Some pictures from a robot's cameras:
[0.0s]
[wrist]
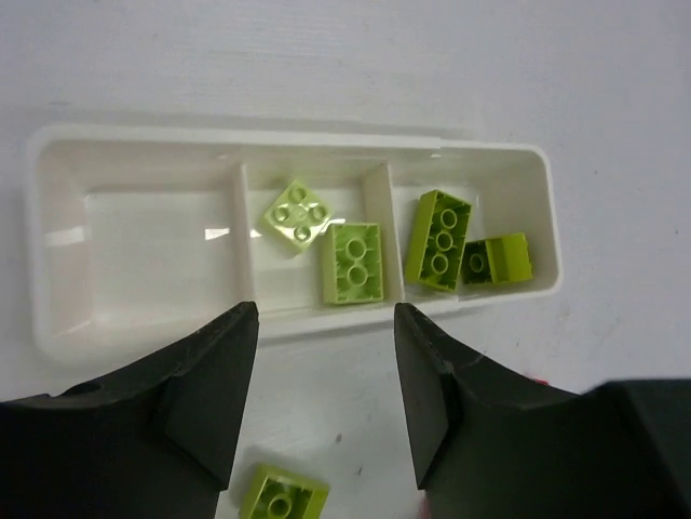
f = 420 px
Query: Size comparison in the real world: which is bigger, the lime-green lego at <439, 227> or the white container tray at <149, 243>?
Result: The white container tray
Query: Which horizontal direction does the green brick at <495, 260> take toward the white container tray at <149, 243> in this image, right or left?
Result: Left
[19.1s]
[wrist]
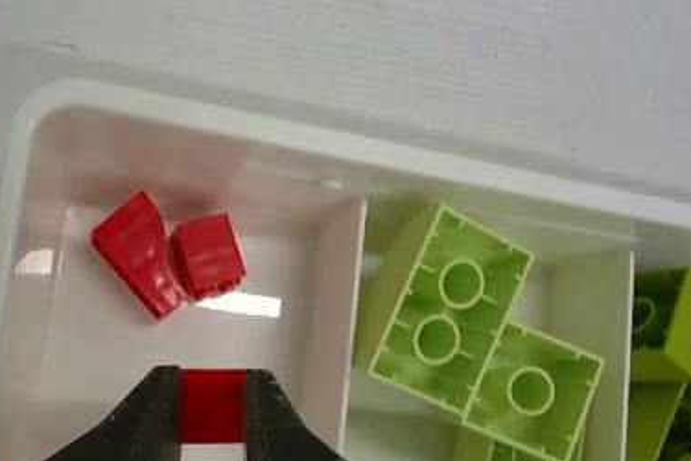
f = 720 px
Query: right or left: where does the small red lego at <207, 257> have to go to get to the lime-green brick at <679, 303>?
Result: Right
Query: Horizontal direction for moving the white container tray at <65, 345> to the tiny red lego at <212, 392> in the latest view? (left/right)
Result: Right
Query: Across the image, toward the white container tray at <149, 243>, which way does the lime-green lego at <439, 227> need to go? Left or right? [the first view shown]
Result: Left
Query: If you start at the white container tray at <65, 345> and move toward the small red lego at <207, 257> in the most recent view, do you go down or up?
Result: Up
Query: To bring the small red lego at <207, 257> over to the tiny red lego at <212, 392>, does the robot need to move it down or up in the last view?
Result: Down
